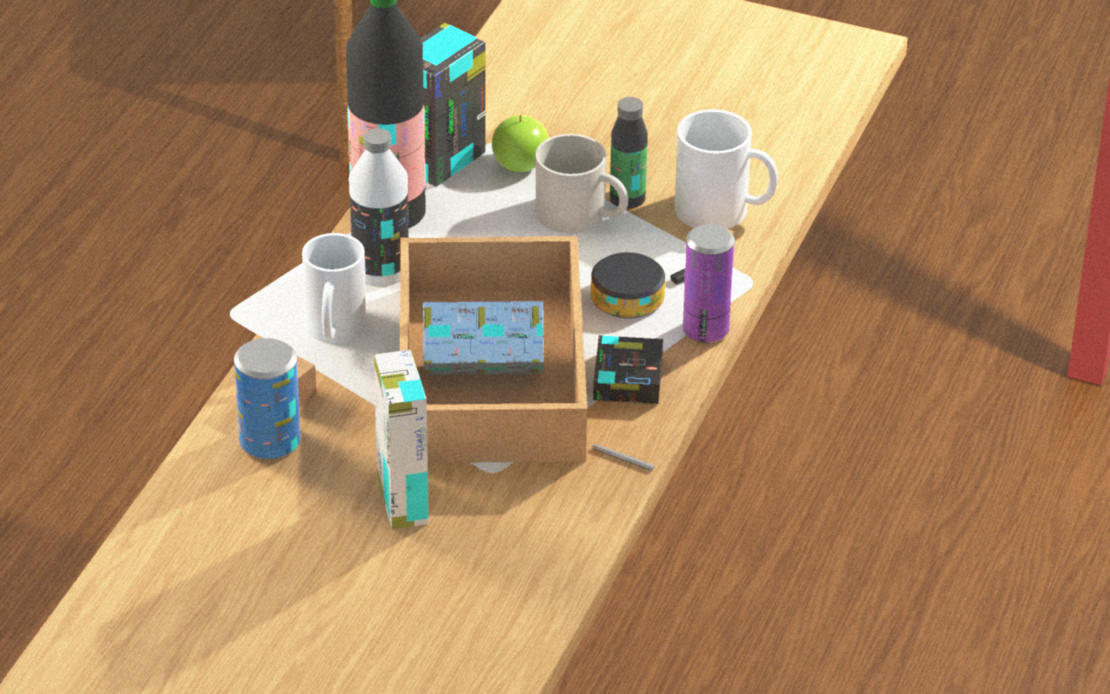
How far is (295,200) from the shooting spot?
551.3 centimetres

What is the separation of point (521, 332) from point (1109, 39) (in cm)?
247.6

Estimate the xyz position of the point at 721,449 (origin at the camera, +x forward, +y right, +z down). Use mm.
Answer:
(5050, 249, 153)

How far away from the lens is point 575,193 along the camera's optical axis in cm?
392.5

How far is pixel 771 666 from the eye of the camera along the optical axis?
184.99 inches

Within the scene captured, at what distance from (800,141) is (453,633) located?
0.945m

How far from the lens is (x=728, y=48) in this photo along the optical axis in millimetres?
4261

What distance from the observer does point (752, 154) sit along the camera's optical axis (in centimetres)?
392.6

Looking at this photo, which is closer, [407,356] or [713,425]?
[407,356]

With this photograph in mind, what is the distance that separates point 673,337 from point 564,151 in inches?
11.91

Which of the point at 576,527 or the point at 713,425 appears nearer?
the point at 576,527

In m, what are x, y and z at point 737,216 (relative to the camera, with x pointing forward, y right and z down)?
(3.971, 0.214, -0.153)

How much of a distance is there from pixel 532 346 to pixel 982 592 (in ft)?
4.386

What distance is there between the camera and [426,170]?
4.023 metres

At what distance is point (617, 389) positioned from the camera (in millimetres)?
3716

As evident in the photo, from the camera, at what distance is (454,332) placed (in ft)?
12.117
